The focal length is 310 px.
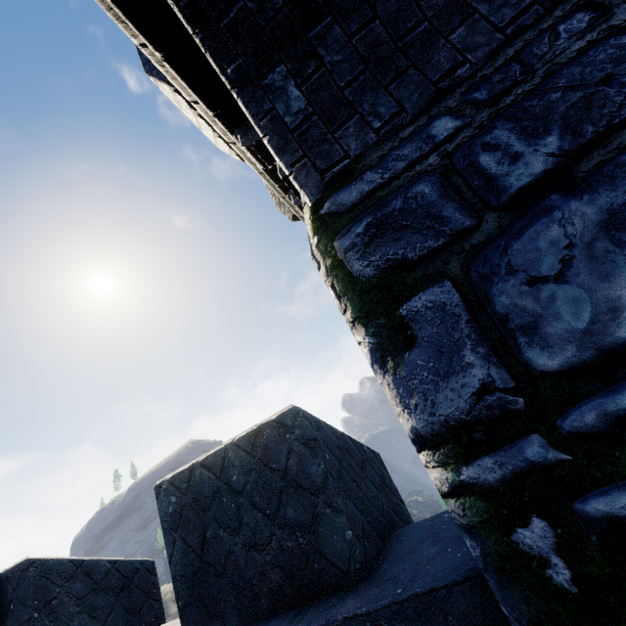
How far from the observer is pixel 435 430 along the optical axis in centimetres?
121

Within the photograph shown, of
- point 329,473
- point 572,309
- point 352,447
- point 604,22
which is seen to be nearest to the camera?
point 572,309

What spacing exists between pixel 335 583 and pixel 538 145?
7.55ft

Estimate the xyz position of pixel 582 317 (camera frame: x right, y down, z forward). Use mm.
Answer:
(933, 15, 1084)

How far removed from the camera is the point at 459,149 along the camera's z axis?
140 cm

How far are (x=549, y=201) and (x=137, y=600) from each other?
4.87 meters

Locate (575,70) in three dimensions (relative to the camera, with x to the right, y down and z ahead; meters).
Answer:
(1.07, -0.98, 1.27)

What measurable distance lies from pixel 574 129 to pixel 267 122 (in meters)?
1.46

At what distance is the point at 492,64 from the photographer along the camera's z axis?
1428 millimetres

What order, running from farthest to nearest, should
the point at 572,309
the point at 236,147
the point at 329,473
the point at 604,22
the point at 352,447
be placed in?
the point at 236,147 > the point at 352,447 > the point at 329,473 > the point at 604,22 > the point at 572,309

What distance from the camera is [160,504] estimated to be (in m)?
2.27

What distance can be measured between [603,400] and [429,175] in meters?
1.08

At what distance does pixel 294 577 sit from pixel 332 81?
276 cm

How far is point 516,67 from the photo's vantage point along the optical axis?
1377 millimetres

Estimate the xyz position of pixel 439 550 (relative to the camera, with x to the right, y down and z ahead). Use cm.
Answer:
(63, 118, 155)

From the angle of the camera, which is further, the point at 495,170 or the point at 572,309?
the point at 495,170

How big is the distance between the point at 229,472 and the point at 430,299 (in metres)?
1.72

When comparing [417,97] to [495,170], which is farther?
[417,97]

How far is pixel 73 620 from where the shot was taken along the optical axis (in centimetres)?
281

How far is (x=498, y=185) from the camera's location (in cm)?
130

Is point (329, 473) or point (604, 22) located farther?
point (329, 473)

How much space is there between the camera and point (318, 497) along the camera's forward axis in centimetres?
181

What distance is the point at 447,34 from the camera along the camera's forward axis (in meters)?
1.53
